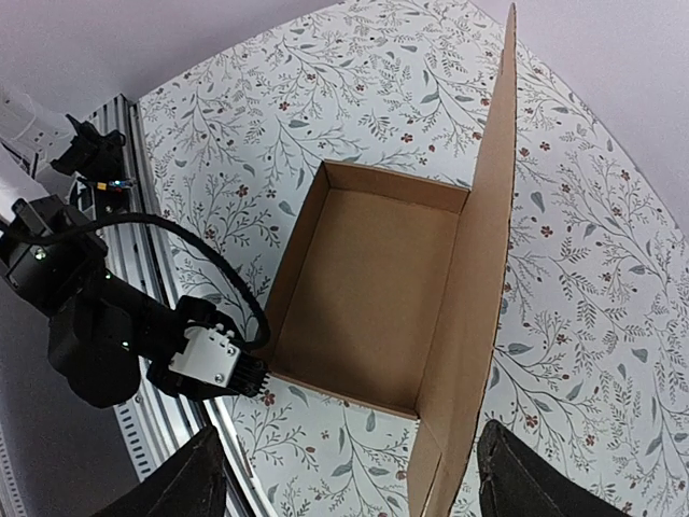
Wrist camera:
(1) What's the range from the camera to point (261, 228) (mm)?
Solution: Roughly 487 millimetres.
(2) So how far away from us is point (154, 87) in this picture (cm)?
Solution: Roughly 67.5 centimetres.
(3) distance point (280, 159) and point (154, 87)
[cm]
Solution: Roughly 42.7 centimetres.
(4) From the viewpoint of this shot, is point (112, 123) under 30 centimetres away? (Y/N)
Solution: N.
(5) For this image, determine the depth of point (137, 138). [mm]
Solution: Roughly 586 millimetres.
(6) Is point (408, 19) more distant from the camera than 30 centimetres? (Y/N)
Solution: Y.
